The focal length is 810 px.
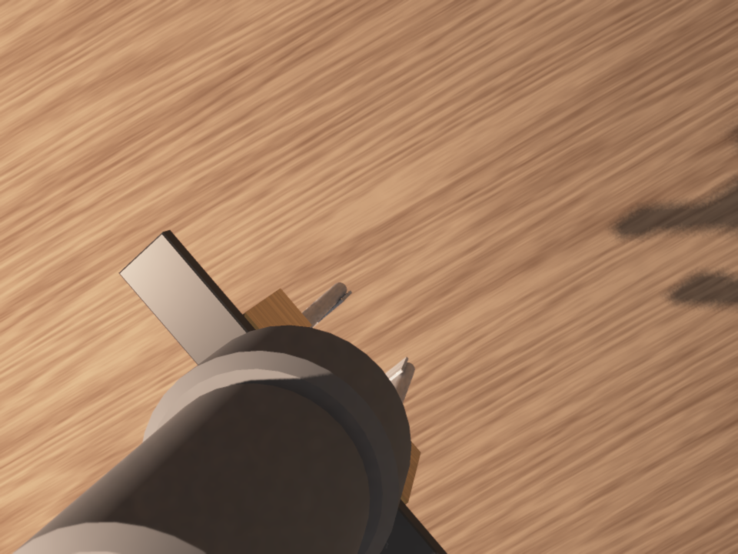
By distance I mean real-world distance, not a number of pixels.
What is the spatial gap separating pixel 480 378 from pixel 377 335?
0.079m

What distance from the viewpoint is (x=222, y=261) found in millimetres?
566

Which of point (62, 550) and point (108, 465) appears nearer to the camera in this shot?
point (62, 550)

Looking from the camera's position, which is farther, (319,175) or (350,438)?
(319,175)

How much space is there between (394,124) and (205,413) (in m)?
0.421

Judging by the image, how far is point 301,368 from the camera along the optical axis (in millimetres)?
187

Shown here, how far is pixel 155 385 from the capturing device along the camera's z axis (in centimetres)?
57.0

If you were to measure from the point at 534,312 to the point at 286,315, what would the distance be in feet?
1.123

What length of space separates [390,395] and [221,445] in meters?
0.067

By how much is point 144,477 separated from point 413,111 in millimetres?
457

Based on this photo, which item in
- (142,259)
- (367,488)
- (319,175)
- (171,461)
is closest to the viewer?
(171,461)

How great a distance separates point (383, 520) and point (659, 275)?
426 mm

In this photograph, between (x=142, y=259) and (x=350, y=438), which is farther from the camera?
(x=142, y=259)

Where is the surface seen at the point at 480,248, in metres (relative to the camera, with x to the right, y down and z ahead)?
(0.078, -0.020, 0.563)

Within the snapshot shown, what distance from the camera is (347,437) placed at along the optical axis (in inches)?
7.16

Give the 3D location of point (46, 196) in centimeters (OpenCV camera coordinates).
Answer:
(-22.7, -5.7, 56.7)

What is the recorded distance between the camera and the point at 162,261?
0.223m

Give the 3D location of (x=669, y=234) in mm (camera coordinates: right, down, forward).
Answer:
(209, -30, 560)

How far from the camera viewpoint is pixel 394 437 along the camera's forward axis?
7.66 inches

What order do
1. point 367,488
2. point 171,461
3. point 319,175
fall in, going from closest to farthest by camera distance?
1. point 171,461
2. point 367,488
3. point 319,175

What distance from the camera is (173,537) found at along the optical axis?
0.117m

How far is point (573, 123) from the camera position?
22.02 inches

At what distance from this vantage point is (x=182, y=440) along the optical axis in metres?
0.151
